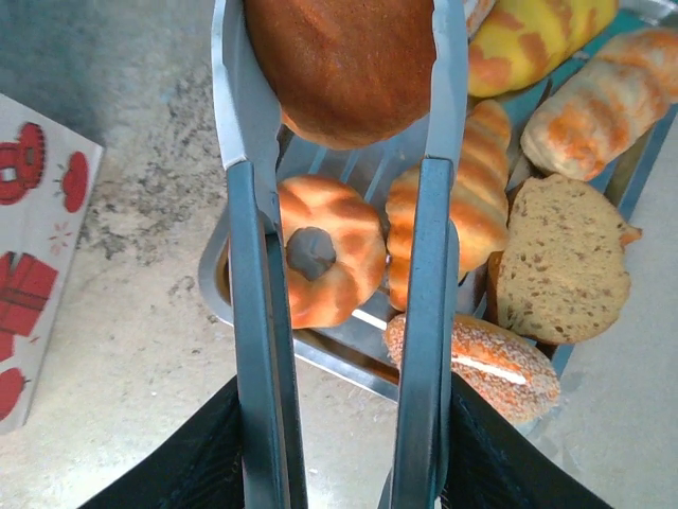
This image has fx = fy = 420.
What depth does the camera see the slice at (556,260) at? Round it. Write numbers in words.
Twenty-seven centimetres
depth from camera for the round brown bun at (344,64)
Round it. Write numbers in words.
Twelve centimetres
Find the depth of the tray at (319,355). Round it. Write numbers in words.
Twenty-nine centimetres
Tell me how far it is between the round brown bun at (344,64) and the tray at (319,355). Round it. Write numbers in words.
Twenty-one centimetres
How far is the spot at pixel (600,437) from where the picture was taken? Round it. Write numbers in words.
Twenty-nine centimetres
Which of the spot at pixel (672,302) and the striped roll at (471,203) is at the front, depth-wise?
The striped roll at (471,203)
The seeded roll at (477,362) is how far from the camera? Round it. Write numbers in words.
Twenty-four centimetres
